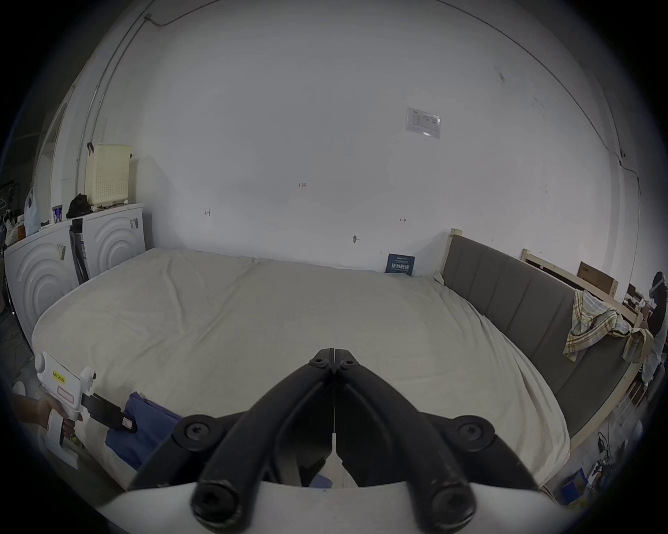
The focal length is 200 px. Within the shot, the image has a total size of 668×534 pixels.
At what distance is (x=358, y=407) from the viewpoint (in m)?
0.07

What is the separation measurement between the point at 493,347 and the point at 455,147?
45.36 inches

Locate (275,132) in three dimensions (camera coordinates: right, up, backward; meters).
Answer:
(-0.346, 0.793, -0.961)

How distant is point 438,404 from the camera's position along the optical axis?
0.34 meters

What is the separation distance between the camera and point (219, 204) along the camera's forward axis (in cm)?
109.9

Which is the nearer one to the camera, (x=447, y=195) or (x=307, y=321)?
(x=307, y=321)

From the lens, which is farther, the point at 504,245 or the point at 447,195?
the point at 504,245

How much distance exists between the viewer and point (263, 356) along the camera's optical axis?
45.2cm

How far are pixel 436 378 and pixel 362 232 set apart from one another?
888 millimetres

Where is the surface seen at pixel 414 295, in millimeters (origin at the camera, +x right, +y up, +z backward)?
(380, -132, -878)

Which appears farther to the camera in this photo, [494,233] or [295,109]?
[494,233]

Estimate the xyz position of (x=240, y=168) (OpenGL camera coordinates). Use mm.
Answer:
(-575, 604, -1030)

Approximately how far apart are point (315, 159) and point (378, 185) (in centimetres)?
39.2

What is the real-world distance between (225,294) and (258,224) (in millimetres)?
587

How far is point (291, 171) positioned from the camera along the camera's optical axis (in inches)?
40.94

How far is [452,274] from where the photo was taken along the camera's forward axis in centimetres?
98.7

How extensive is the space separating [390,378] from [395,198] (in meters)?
0.96

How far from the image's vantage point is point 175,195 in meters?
1.07

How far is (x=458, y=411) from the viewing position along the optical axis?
312mm

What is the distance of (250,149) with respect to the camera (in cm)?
99.1

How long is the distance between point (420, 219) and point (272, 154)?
3.196 ft

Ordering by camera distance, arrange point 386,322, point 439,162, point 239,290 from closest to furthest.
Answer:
point 386,322 → point 239,290 → point 439,162

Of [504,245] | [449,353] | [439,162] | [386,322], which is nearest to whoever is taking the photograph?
[449,353]
